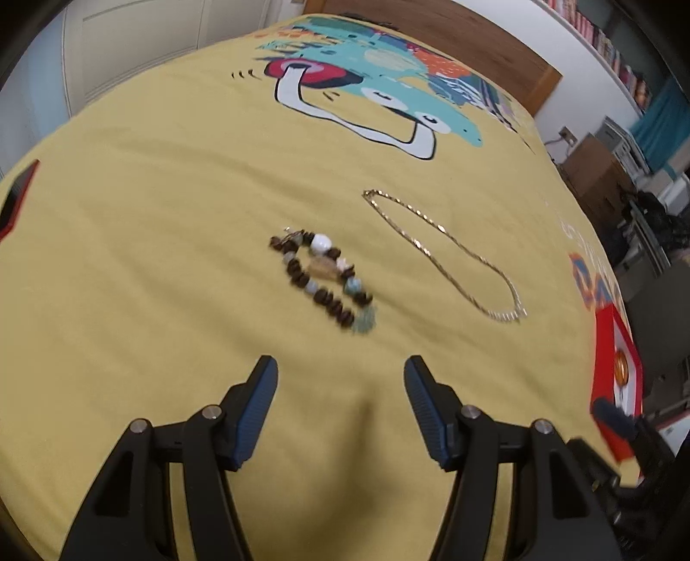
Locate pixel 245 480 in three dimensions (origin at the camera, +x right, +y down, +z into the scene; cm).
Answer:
(-5.2, 10.2, 10.9)

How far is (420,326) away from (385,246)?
6.6 centimetres

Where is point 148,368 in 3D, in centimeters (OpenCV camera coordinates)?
(-11.1, 4.5, 11.8)

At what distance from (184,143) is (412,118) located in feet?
1.08

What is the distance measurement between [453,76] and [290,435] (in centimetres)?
132.1

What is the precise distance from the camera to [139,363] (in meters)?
0.12

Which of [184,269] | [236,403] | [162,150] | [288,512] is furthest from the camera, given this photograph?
[162,150]

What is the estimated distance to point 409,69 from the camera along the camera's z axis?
0.65m

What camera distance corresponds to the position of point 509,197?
12.40 inches

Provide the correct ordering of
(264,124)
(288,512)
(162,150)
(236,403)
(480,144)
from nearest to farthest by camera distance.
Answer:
(236,403) < (288,512) < (162,150) < (264,124) < (480,144)

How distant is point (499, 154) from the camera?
0.42m

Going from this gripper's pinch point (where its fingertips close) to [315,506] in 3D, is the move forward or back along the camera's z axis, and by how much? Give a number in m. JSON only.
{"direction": "back", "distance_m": 0.019}

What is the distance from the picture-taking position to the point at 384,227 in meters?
0.21

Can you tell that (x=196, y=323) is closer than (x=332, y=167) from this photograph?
Yes

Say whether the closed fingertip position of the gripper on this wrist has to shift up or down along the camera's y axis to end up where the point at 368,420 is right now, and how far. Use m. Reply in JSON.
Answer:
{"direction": "down", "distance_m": 0.042}

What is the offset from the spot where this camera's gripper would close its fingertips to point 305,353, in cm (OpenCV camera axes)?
(-2.0, 0.2, 2.0)

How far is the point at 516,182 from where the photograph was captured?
1.212 feet

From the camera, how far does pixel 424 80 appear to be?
0.60m

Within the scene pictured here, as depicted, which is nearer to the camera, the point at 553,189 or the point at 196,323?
the point at 196,323

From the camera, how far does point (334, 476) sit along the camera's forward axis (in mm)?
123

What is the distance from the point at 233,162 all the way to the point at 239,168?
12 mm

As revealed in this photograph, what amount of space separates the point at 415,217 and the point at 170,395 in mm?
230

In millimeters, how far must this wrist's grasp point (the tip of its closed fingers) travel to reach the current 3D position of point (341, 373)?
25

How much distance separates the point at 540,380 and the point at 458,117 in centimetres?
56.4

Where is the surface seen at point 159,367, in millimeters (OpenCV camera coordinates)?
(-104, 44, 121)

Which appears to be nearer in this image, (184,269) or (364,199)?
(184,269)

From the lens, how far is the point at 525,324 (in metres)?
0.21
